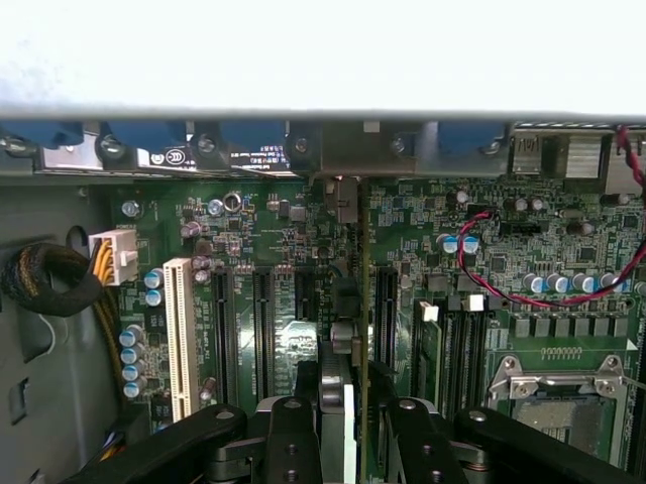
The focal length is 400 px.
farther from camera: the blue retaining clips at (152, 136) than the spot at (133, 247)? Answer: no
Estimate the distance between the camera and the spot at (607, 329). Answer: approx. 20.4 cm
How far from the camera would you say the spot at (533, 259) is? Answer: approx. 20.1 cm
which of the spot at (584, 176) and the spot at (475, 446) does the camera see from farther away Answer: the spot at (584, 176)
